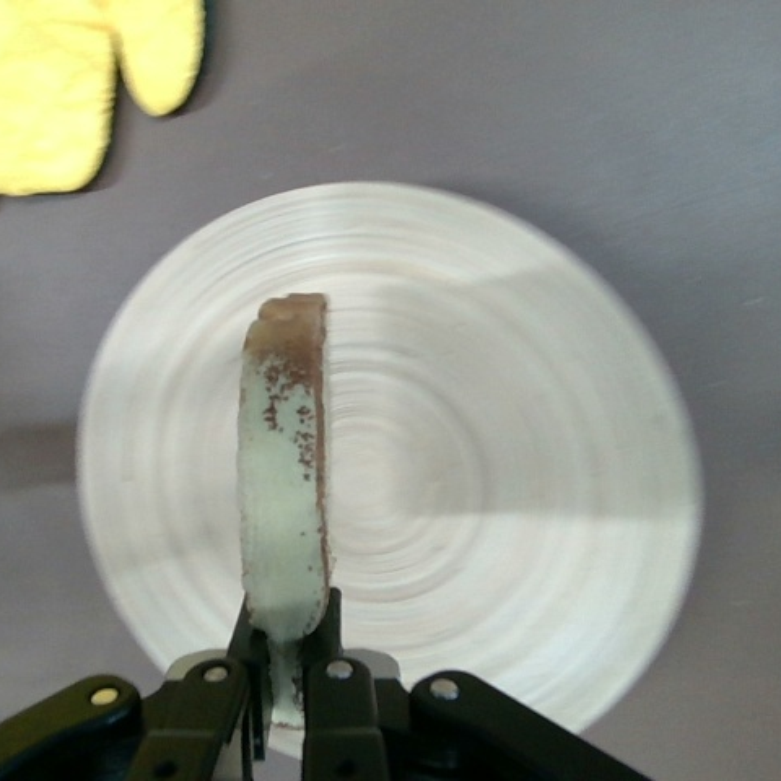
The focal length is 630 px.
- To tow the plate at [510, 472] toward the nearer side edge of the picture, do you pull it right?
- yes
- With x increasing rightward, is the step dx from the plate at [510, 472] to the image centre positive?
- no
